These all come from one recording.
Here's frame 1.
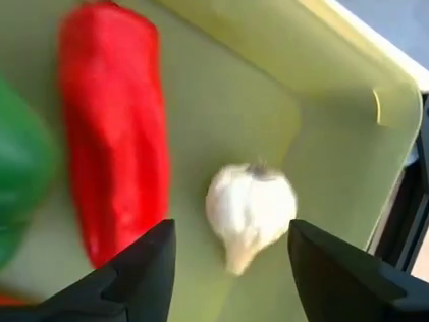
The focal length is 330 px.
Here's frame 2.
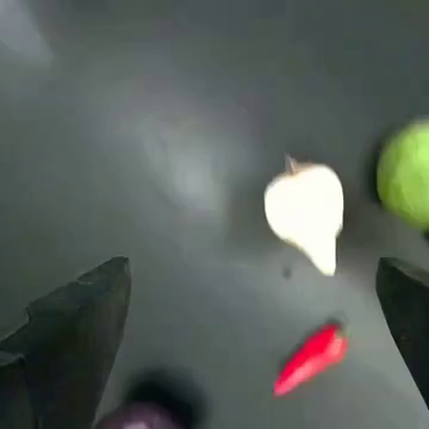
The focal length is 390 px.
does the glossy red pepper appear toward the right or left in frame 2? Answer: Right
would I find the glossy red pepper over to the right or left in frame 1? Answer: Left
